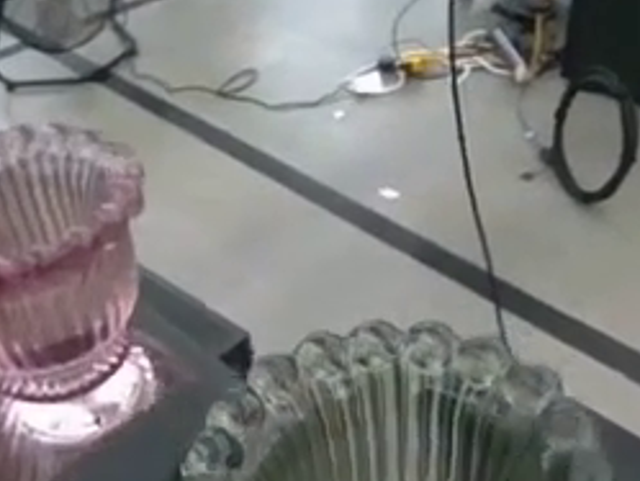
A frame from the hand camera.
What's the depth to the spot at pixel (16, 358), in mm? 118 millimeters
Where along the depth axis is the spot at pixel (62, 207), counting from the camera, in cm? 12.2 centimeters
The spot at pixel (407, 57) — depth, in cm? 255.6 centimeters
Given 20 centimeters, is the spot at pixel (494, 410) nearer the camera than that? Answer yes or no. Yes
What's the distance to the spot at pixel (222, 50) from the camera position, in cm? 270.0 centimeters
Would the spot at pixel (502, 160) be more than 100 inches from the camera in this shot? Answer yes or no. No
